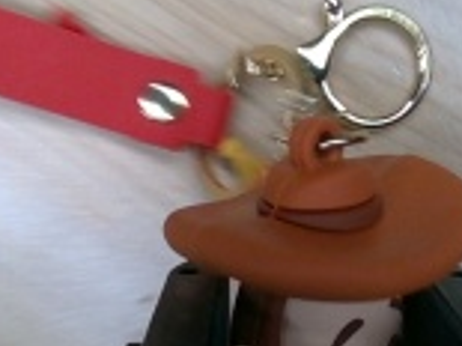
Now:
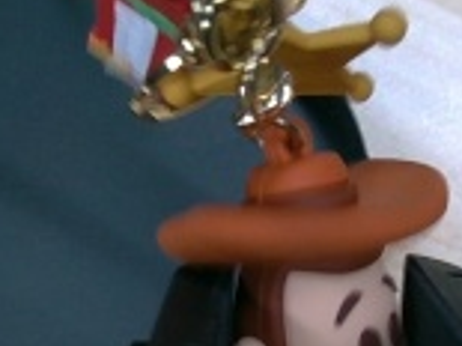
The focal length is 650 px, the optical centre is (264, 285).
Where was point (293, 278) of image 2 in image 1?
moved
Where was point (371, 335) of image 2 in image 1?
moved
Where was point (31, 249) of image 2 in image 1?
out of view
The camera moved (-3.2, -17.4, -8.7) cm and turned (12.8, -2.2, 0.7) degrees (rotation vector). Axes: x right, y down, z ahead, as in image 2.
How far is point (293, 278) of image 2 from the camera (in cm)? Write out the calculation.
Same point in image 1: it moved, so can't triangulate
Estimated depth ~ 9.2 cm
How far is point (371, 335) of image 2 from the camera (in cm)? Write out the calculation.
Same point in image 1: it moved, so can't triangulate
Estimated depth ~ 9.3 cm
